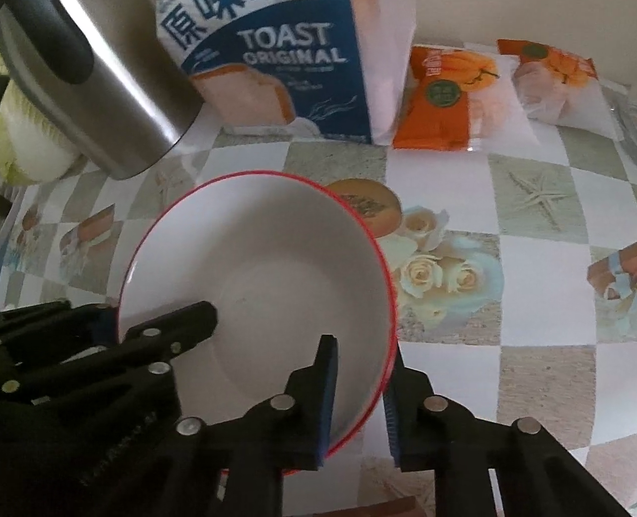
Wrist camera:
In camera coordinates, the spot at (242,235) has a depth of 6 inches.
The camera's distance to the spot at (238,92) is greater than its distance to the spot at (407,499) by 2 inches.
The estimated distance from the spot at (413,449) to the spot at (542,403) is 4 inches.
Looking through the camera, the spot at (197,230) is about 5 inches away.
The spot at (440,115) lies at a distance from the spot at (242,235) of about 5 inches.
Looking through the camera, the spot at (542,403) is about 5 inches away.
